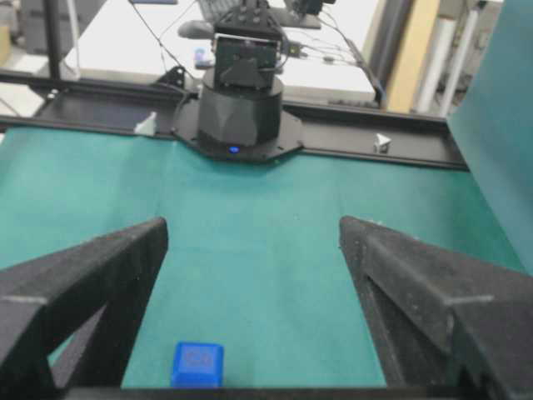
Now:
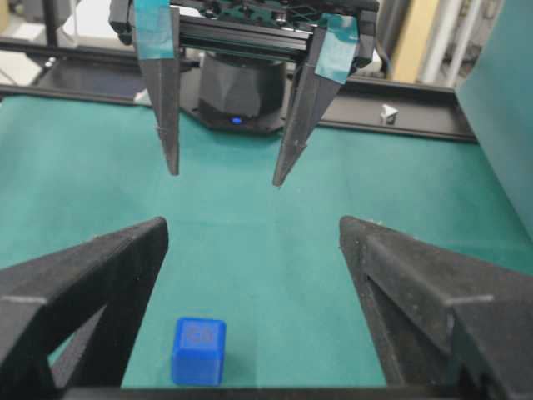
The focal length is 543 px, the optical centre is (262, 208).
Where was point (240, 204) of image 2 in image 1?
[237, 231]
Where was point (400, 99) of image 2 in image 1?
[393, 128]
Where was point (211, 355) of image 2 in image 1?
[209, 378]
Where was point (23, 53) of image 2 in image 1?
[26, 85]
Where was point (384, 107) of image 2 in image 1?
[377, 136]
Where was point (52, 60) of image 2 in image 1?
[55, 92]
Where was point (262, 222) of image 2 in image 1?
[260, 248]
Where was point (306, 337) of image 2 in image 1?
[303, 362]
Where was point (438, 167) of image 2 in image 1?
[431, 194]
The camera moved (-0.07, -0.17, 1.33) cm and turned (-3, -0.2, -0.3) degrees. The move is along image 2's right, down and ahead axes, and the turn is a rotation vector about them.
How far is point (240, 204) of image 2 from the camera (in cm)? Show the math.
Match in image 1: (237, 231)
Lens distortion: small
With the camera's turn undone = (237, 231) rotated by (3, 0.2, 0.3) degrees = (239, 202)
Shift in y = 202 - 204 = -2 px, too small to triangulate
Depth by eye ~ 61.2 cm
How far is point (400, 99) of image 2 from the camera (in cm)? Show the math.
Match in image 1: (393, 128)
Lens distortion: small
With the camera's turn undone = (393, 128) rotated by (3, 0.2, 0.3) degrees = (397, 99)
Shift in x = 397 - 400 = -3 px, too small to triangulate
Depth by eye ~ 85.4 cm
